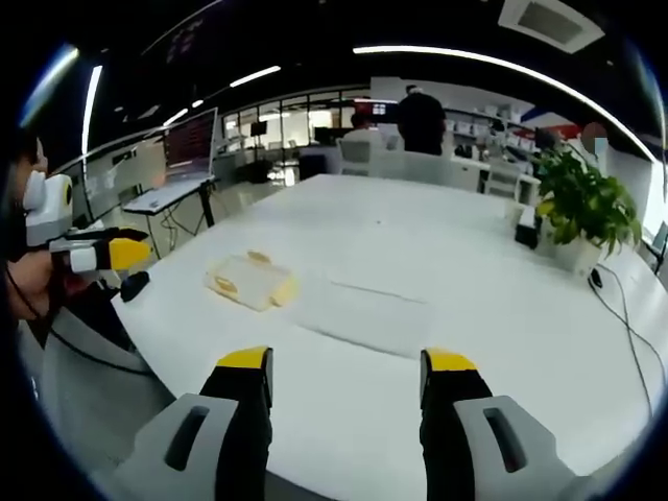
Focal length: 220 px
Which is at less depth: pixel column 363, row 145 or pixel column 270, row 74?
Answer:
pixel column 363, row 145
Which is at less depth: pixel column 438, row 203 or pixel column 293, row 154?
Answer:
pixel column 438, row 203
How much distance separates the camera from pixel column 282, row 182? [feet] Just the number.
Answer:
15.6
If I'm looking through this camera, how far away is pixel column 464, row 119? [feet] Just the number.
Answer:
14.1
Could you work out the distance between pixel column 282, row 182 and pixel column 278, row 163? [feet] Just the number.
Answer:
2.6
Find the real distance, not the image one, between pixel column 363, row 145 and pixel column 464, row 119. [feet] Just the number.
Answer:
13.6
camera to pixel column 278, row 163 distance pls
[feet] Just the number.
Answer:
16.8
